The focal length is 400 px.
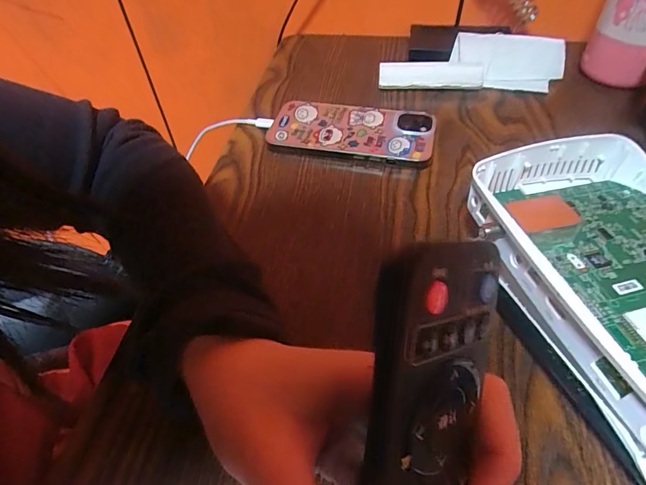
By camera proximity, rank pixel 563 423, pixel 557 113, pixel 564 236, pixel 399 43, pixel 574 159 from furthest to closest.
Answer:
pixel 399 43, pixel 557 113, pixel 574 159, pixel 564 236, pixel 563 423

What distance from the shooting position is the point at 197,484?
189mm

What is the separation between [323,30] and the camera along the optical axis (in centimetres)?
45.6

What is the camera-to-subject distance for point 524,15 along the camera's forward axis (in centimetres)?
39.4

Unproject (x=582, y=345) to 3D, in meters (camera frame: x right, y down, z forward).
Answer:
(0.118, 0.047, 0.181)

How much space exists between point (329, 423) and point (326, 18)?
1.344 ft

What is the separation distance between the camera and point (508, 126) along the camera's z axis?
351mm

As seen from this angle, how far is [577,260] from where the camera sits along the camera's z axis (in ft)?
0.704

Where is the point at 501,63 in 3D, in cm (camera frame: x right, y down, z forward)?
(16.8, -16.8, 37.4)

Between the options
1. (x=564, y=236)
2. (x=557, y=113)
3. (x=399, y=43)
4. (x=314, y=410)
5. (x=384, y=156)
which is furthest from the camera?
(x=399, y=43)

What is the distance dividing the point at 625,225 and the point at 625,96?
0.215m

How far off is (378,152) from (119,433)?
0.256 m

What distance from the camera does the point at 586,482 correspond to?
0.182 meters

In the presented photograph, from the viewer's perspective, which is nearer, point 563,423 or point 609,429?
point 609,429

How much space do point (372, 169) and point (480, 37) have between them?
190mm

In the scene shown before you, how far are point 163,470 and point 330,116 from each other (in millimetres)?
289

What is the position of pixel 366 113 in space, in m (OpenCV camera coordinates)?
(0.038, -0.115, 0.353)

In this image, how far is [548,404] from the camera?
8.02 inches

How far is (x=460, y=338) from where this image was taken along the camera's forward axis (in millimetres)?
105

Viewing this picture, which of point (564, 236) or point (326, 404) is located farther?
point (564, 236)

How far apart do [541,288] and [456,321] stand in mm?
123

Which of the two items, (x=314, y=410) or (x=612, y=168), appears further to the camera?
(x=612, y=168)

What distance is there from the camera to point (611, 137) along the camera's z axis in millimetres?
246
